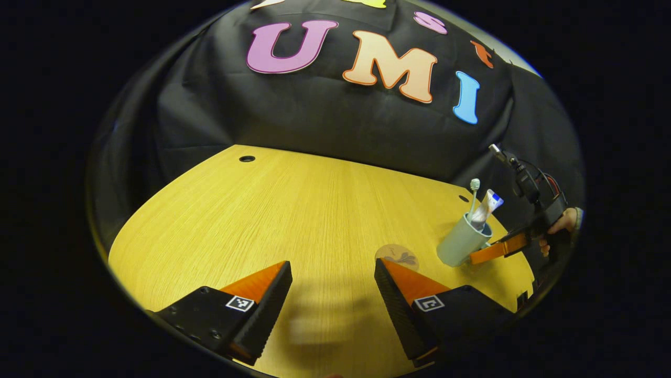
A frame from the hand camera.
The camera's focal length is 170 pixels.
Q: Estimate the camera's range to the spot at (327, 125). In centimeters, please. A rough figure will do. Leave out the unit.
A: 53
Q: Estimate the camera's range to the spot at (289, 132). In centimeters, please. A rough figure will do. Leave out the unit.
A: 53
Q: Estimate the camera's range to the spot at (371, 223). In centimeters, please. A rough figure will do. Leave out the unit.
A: 30
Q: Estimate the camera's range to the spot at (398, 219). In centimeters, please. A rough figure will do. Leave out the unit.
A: 33
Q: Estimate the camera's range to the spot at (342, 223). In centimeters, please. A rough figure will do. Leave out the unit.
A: 29
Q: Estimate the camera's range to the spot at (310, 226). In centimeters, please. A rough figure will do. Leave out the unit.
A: 27
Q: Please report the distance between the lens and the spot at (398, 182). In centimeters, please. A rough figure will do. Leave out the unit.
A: 52
